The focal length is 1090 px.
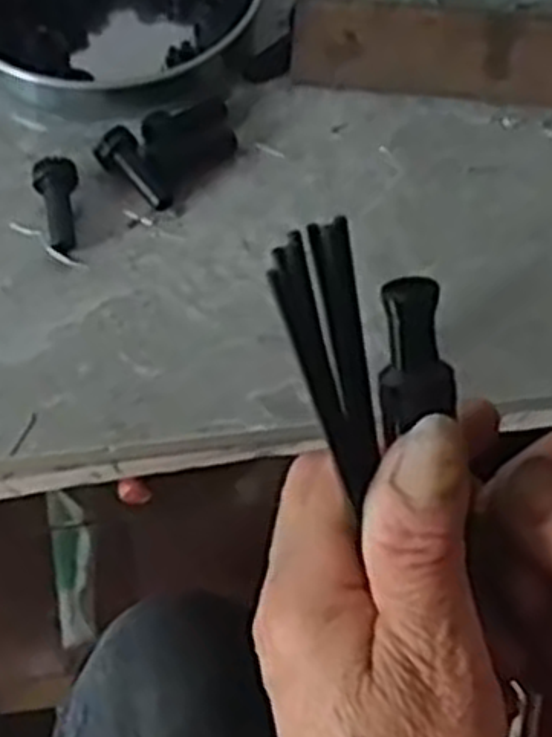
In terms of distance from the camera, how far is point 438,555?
0.25 meters

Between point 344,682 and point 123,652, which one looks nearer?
point 344,682

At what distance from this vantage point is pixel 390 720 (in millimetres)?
239

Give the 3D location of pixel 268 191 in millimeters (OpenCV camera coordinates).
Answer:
(-3, -73, 461)

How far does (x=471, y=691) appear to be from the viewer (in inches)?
9.56

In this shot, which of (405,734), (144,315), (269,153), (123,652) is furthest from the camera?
(123,652)

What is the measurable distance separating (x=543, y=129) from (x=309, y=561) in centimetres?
29.4

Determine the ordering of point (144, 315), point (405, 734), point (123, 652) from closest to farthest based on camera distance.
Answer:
point (405, 734), point (144, 315), point (123, 652)

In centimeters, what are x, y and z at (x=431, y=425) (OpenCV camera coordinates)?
(3.4, 1.3, 24.2)

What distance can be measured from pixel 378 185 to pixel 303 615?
0.828 feet

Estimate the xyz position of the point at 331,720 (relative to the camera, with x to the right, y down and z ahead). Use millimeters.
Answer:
(12, 80, 242)

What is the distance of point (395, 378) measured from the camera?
25.8 centimetres

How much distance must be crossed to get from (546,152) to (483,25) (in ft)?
0.20

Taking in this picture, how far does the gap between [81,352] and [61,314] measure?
0.02 m

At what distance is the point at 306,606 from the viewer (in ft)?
0.84

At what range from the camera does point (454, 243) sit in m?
0.45

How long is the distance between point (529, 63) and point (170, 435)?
238 millimetres

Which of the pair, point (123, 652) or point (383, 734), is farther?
point (123, 652)

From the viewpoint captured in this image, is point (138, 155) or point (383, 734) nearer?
point (383, 734)

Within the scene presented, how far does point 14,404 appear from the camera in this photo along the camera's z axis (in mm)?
395

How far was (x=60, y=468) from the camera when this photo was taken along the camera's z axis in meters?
0.39

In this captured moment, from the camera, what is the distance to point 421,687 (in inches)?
9.51

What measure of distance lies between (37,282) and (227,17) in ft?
0.52
